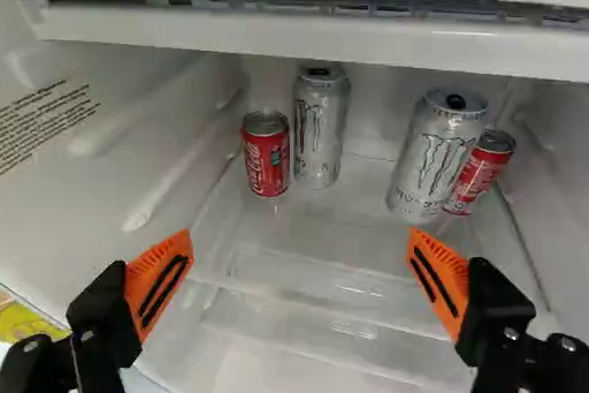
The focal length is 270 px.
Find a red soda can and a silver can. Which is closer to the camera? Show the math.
Red soda can: pixel (494, 150), depth ≈ 28.0 cm
Silver can: pixel (448, 121), depth ≈ 24.1 cm
Compare the depths: 24.1 < 28.0
Answer: silver can
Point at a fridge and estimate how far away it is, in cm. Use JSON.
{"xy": [113, 25], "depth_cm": 13.0}
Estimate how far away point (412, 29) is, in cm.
10.6
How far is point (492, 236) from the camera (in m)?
0.368
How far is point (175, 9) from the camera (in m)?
0.121
